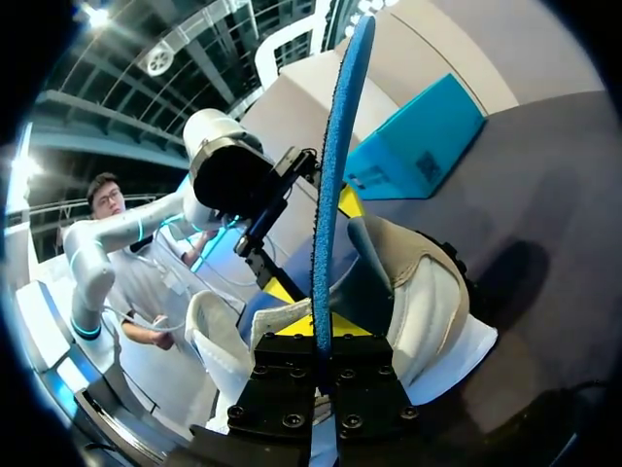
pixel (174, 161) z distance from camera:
422 cm
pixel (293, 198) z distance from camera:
190 cm
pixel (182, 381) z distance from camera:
130 cm
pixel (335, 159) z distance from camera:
7 cm
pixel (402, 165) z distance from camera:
30 cm
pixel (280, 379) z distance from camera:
6 cm
